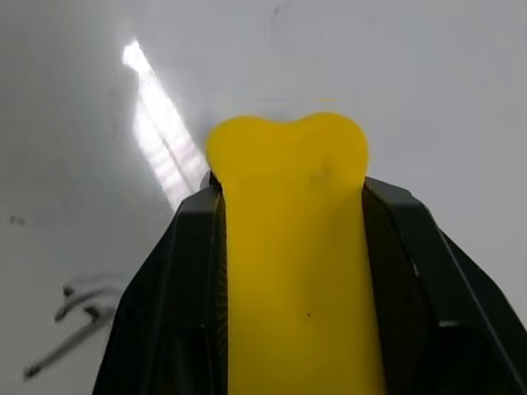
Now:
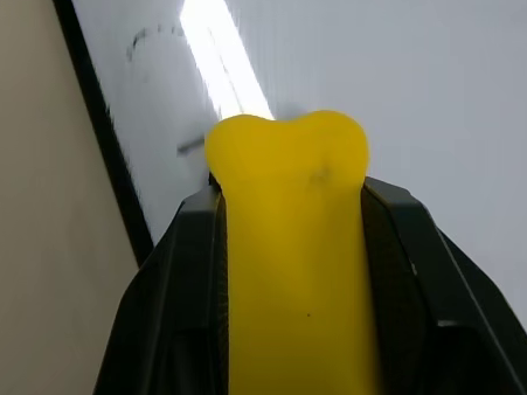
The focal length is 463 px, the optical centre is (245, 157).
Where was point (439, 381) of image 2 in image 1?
on the gripper
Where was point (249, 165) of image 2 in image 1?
moved
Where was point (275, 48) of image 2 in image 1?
hidden
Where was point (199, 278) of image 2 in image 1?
on the gripper
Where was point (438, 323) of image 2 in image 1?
on the gripper
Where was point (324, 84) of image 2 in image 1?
hidden
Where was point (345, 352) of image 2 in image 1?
moved
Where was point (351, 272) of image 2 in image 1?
moved
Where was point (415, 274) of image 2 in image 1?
on the gripper
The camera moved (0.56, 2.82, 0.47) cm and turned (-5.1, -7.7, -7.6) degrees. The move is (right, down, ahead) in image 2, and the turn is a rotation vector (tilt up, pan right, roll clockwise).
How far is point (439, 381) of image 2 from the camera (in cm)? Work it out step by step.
Same point in image 1: it moves with the camera, so can't triangulate
Estimated depth ≈ 6.3 cm
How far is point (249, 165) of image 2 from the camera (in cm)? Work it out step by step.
Same point in image 1: it moved, so can't triangulate
Estimated depth ≈ 9.6 cm
